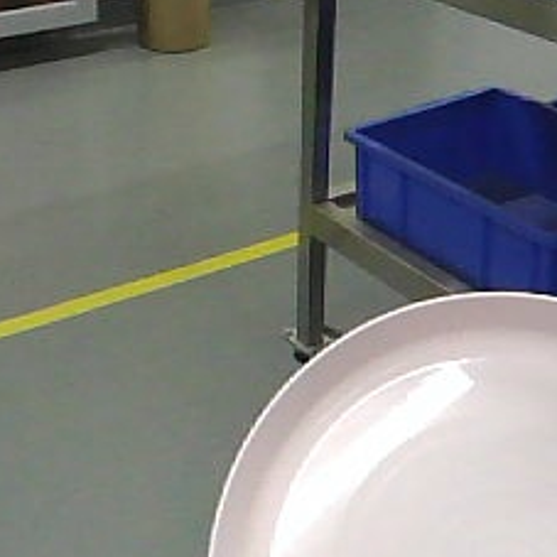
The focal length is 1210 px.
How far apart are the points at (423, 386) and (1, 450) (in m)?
1.82
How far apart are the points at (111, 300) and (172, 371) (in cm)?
27.0
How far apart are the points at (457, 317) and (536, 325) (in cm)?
2.6
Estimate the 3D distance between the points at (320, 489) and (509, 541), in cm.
6.3
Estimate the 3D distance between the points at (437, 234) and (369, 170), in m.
0.17
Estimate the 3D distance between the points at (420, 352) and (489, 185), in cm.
180.5
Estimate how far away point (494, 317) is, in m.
0.40
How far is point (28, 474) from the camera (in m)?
2.06
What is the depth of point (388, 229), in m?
1.98
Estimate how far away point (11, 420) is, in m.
2.19
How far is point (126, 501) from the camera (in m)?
1.98
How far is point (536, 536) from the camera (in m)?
0.38
